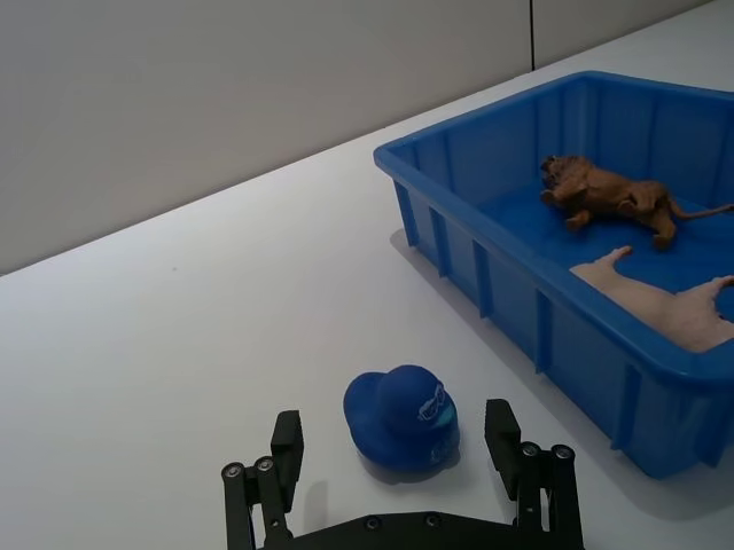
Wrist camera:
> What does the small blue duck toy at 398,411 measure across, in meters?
0.041
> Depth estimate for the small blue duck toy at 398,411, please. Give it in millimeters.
160
